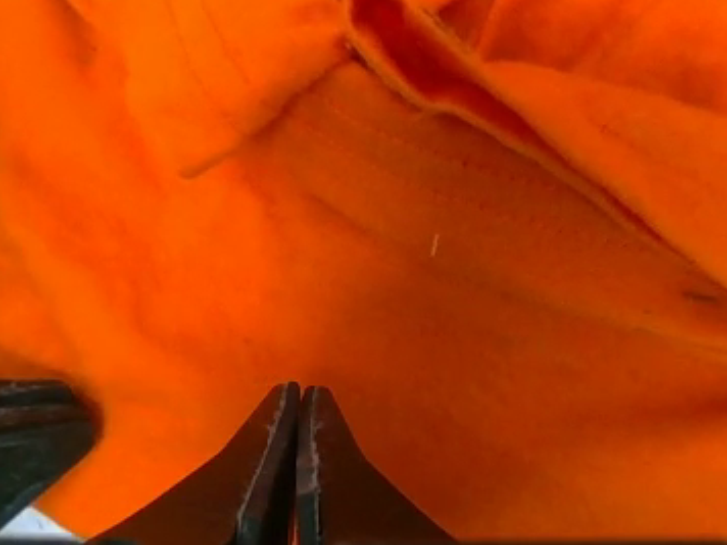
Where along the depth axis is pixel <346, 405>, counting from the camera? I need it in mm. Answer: Approx. 161 mm
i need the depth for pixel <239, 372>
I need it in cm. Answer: Approx. 16.7 cm
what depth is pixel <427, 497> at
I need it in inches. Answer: Approx. 6.3 in
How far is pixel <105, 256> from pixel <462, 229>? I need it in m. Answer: Approx. 0.086 m
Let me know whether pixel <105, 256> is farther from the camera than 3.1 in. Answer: Yes
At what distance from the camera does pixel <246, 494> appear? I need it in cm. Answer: Approx. 9.1 cm
